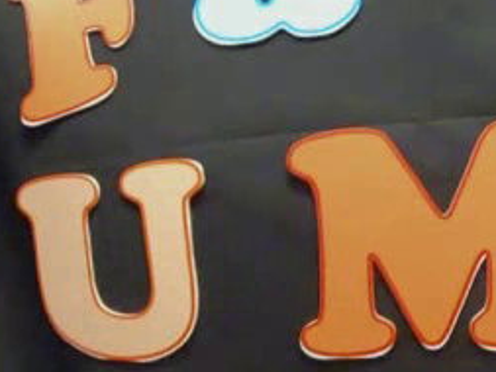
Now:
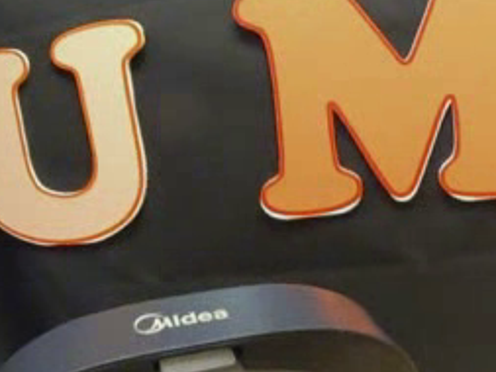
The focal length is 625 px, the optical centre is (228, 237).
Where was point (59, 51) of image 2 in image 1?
[127, 183]
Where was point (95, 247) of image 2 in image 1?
[147, 365]
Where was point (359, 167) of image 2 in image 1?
[394, 316]
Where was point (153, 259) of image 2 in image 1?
out of view
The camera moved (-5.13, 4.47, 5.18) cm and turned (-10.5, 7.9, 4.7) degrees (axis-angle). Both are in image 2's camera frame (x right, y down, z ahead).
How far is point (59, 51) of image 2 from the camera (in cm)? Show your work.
Match in image 1: (127, 183)
Lens distortion: too large to triangulate
Estimated depth ~ 76.8 cm
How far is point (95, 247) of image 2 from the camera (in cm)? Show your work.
Match in image 1: (147, 365)
Lens distortion: too large to triangulate
Estimated depth ~ 82.0 cm
